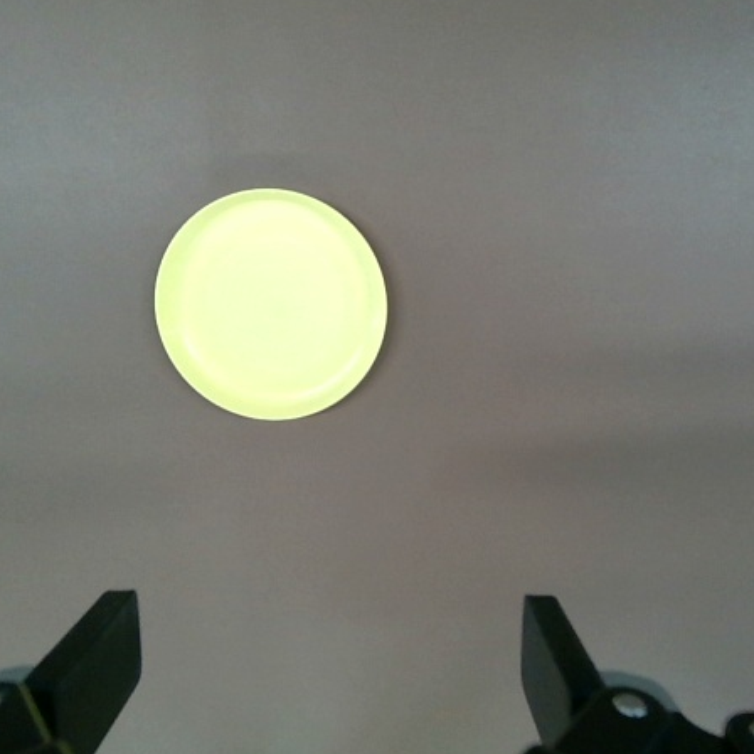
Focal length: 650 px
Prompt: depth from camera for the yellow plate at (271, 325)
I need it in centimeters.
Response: 53.1cm

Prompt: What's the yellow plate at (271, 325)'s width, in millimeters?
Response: 184mm

